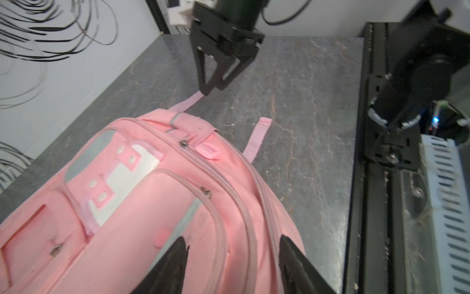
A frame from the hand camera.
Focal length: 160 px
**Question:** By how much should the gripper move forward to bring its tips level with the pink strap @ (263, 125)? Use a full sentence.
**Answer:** The forward distance from the fingertips along the approach axis to the pink strap @ (263, 125) is 0.267 m.

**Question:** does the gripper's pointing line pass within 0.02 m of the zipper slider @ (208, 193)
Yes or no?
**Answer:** no

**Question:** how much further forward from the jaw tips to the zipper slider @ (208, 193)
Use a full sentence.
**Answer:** Measured along the approach axis, the fingertips are short of the zipper slider @ (208, 193) by 0.084 m.

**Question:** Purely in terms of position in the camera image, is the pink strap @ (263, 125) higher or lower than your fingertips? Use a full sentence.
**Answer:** In the camera image, the pink strap @ (263, 125) appears higher than the fingertips.

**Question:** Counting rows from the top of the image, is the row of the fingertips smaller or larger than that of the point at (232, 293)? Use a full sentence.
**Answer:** The row number is smaller for the fingertips.

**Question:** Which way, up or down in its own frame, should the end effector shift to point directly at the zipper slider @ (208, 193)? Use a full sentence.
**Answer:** In gripper coordinates, pointing straight at the zipper slider @ (208, 193) requires the gripper to move down.

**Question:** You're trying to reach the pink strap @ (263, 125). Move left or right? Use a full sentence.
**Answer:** Relative to the gripper, the pink strap @ (263, 125) is on the right.

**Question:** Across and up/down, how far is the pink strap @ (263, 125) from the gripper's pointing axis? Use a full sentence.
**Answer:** To line the gripper up with the pink strap @ (263, 125) in its own frame, it should move 0.067 m to the right and 0.024 m down.

